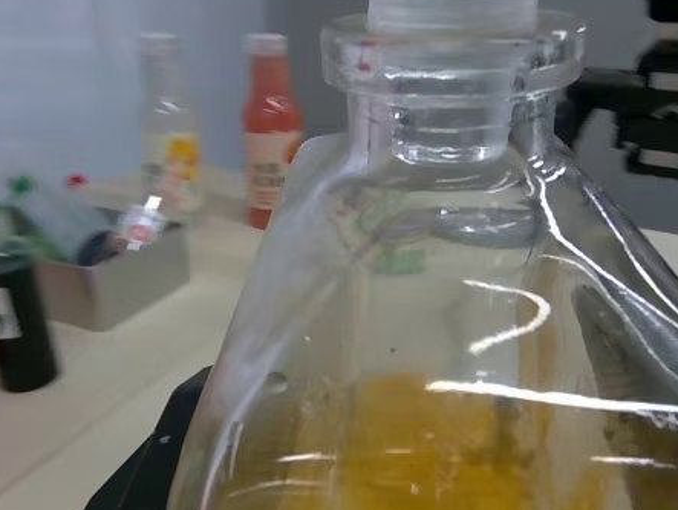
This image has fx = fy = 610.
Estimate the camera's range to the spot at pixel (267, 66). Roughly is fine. 622 millimetres
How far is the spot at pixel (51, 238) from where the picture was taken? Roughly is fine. 517 millimetres
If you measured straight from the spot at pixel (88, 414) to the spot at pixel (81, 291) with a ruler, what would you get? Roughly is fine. 109 millimetres
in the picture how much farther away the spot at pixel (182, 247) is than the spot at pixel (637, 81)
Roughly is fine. 245 millimetres
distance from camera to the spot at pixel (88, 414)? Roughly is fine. 374 millimetres
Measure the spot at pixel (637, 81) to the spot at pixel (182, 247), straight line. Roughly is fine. 374 millimetres
